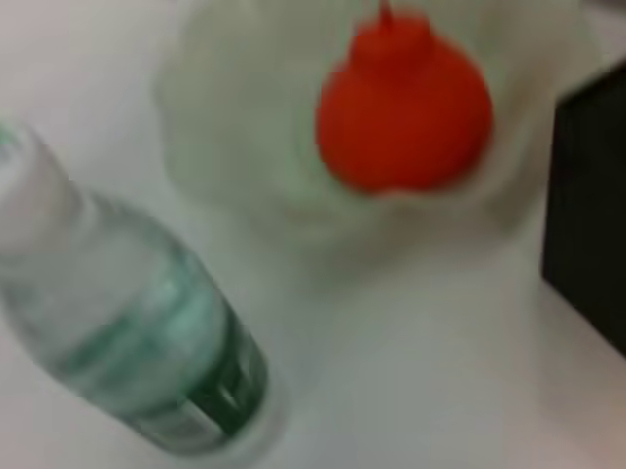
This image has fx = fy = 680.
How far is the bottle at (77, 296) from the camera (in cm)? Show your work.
Actual size: about 5.4 cm
Endpoints: (29, 353), (149, 215)
Size in the image = sqrt((149 - 29)^2 + (353 - 215)^2) = 183 px
Distance from the camera = focal length * actual size / size in the image = 680 * 5.4 / 183 = 20.1 cm
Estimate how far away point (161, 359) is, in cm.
20.8
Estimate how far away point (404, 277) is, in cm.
32.0
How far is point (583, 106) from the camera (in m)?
0.22
